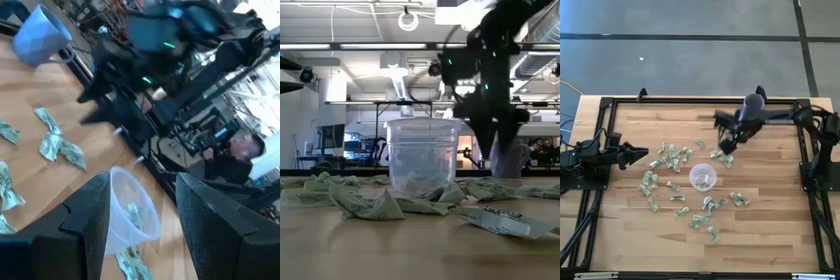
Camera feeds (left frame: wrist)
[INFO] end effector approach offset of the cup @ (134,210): 22.7 centimetres
